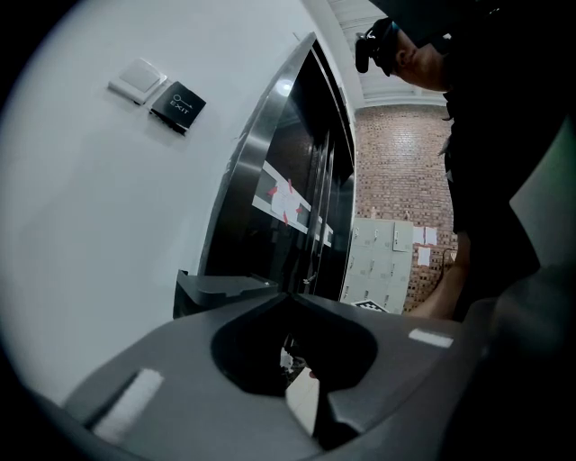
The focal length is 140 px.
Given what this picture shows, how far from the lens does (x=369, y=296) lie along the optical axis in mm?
1551

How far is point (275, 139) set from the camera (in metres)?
0.608
